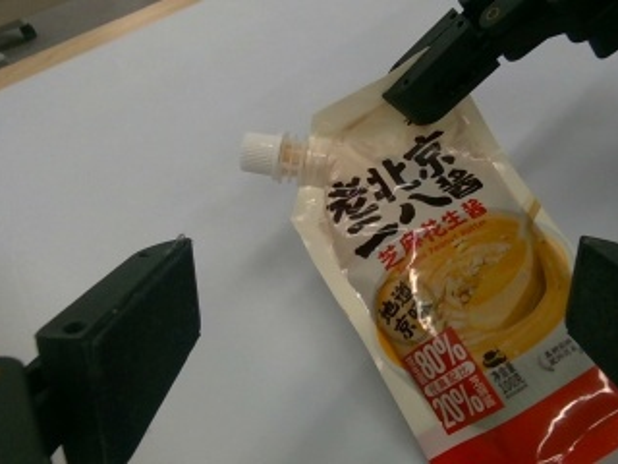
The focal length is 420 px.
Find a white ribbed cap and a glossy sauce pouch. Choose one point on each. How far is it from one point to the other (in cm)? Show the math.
White ribbed cap: pixel (259, 144), depth ≈ 17.7 cm
Glossy sauce pouch: pixel (439, 250), depth ≈ 16.0 cm
Difference across the image ≈ 8.4 cm
Depth difference = 17.7 − 16.0 = 1.7 cm
Distance = √(difference across the image² + depth difference²) = √(8.4² + 1.7²) = 8.6 cm
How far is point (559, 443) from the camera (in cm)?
13.5
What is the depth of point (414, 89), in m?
0.161
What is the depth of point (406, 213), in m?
0.168
